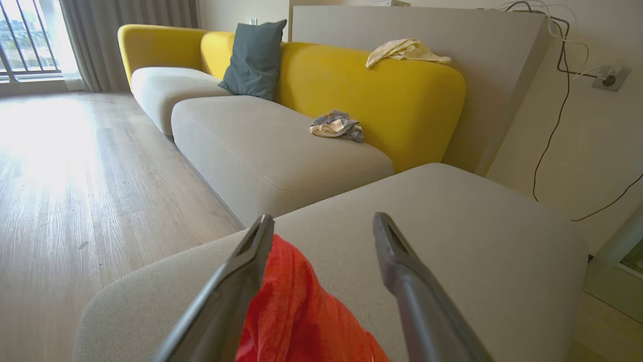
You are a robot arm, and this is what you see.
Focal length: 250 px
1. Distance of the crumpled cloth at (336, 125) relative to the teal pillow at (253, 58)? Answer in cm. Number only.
76.3
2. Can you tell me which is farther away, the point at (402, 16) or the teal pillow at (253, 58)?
teal pillow at (253, 58)
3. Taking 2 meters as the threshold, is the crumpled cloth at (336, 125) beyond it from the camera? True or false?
false
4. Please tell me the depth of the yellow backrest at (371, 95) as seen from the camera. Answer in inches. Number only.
37.8
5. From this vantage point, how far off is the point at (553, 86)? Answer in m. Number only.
0.961
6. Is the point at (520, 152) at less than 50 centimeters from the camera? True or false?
false
